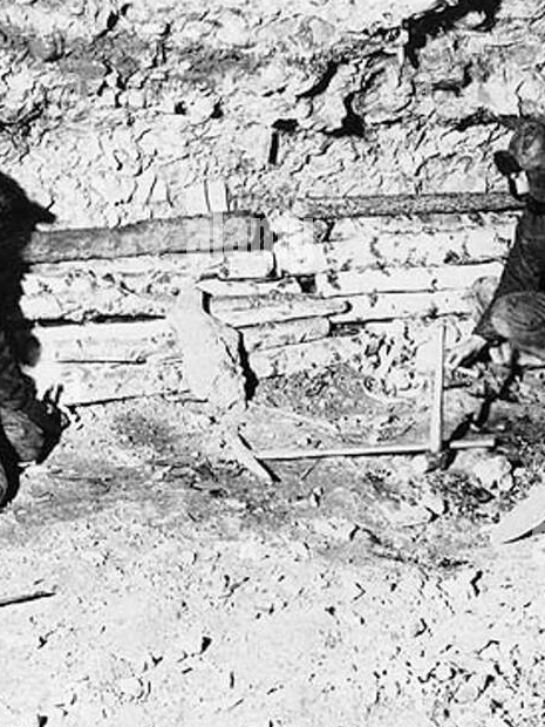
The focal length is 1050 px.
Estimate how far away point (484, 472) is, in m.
4.707
